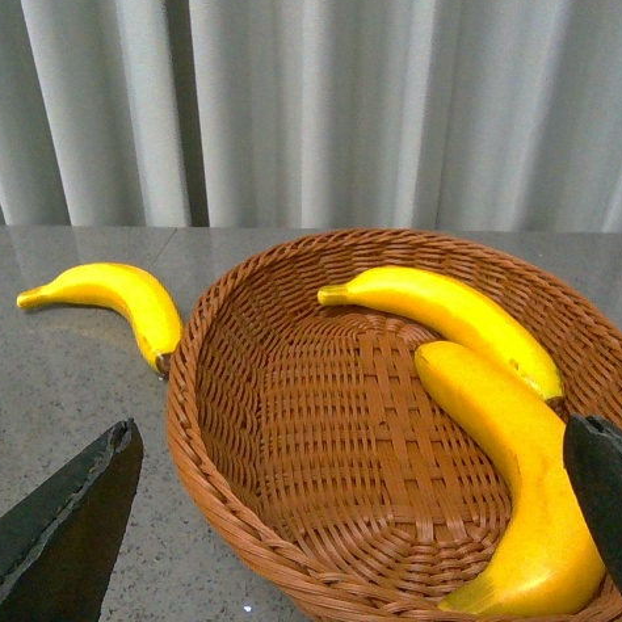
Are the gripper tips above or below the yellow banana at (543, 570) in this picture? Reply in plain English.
In the picture, the gripper tips are above the yellow banana at (543, 570).
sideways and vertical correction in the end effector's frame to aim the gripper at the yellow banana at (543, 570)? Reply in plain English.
The alignment correction needed for the yellow banana at (543, 570) in the tool frame is 84 millimetres right and 109 millimetres down.
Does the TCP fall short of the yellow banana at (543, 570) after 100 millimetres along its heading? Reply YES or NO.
NO.
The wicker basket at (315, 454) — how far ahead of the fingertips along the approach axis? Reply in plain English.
141 millimetres.
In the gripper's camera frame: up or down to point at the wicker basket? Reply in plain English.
It has to go down to point at the wicker basket.
